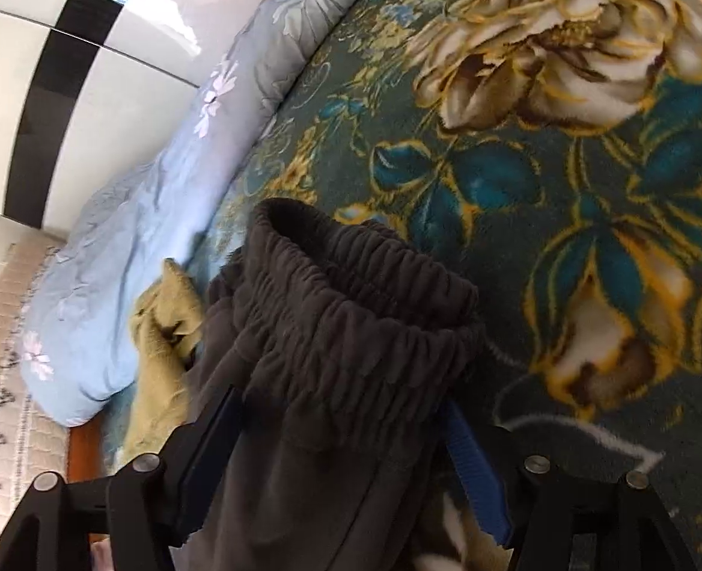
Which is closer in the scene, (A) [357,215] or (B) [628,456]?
(B) [628,456]

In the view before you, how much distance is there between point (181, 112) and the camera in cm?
143.3

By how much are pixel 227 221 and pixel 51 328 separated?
2.455ft

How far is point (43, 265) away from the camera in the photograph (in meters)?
1.255

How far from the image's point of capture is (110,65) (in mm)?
1141

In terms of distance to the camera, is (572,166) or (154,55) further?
(154,55)

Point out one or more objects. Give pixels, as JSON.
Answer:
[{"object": "gathered elastic waistband", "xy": [353, 306]}]

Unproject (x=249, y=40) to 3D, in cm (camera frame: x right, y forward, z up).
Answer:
(-15.9, 48.3, 39.7)

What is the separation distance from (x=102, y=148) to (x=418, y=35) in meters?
1.740

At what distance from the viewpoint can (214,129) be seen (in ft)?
1.563

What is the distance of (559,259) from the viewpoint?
0.121 metres

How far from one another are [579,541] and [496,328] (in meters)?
0.087

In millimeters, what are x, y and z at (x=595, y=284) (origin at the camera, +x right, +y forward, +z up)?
(85, 107, 1)

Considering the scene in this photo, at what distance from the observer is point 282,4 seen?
1.329ft

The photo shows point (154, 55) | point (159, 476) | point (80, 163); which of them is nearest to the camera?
point (159, 476)

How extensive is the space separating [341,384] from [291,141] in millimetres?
321

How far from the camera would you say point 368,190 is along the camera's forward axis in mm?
231

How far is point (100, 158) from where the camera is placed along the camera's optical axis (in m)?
1.406
